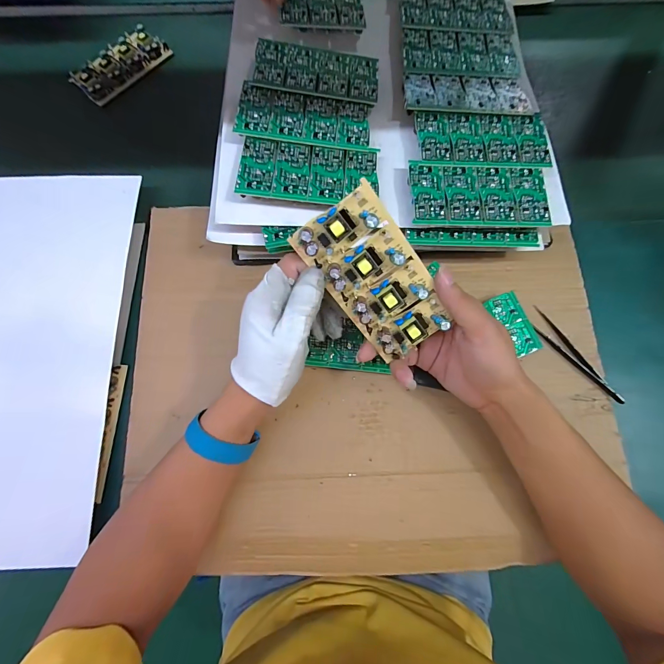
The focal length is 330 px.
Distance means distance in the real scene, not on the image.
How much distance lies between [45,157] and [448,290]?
0.885 metres

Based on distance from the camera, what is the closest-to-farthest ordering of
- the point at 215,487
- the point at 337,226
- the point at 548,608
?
the point at 337,226
the point at 215,487
the point at 548,608

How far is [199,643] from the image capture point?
1.923 feet

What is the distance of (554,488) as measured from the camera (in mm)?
268

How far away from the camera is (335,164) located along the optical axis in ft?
1.082

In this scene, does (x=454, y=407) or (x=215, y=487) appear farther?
(x=454, y=407)

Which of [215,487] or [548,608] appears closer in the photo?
[215,487]

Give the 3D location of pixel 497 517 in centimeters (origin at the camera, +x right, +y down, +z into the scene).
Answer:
(16.3, 18.2, 32.3)

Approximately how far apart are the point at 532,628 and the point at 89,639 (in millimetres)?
982

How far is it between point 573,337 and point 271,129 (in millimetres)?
390

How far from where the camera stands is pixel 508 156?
330 millimetres

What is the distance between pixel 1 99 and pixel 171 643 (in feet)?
3.229

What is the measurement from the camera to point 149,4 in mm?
556

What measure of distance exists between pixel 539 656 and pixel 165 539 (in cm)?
97.2

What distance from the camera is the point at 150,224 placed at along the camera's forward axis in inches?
16.07

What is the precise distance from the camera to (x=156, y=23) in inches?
19.64

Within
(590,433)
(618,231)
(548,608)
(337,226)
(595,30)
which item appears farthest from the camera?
(548,608)

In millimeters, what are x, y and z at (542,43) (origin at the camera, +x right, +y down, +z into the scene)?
(312, -427, 470)

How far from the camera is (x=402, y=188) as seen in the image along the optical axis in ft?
1.122

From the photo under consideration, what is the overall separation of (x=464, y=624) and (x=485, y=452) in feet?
0.855

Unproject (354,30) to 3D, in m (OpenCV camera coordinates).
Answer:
(0.028, -0.369, 0.398)

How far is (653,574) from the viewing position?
26.3 centimetres

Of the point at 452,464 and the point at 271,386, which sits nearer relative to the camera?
the point at 271,386
